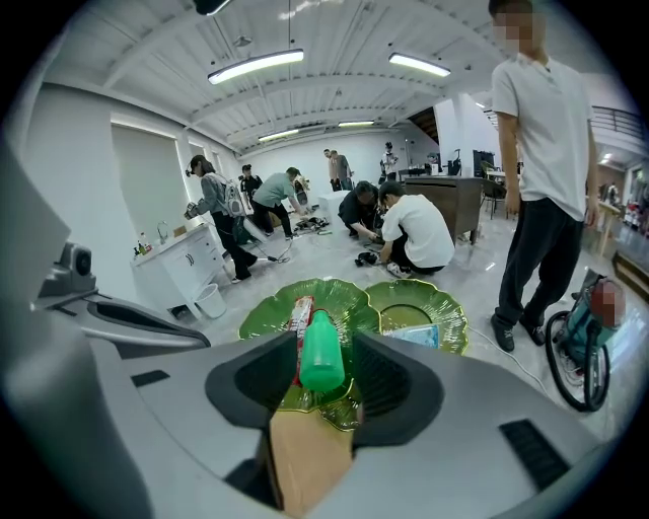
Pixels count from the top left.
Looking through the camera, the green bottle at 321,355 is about 0.11 m away.
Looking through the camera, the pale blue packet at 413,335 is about 0.19 m away.
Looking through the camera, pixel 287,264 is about 1.97 m away.
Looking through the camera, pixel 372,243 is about 1.95 m away.
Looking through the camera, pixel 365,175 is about 5.04 m away.
